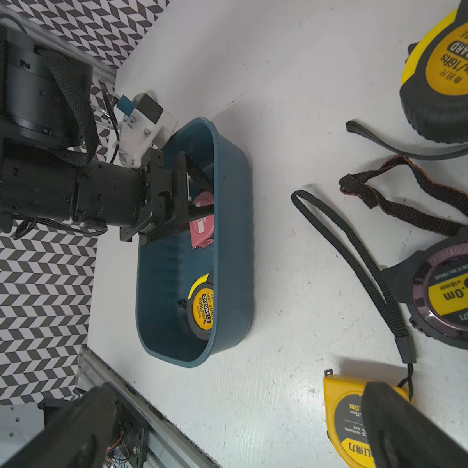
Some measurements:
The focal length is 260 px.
**Along the approach vector, what's the offset from the TCP to the dark teal storage box @ (231, 250) in centimeters?**
15.7 centimetres.

**How far is the dark teal storage box @ (231, 250) laterally from where the fingertips are in centimeters?**
Right 1.2 centimetres.

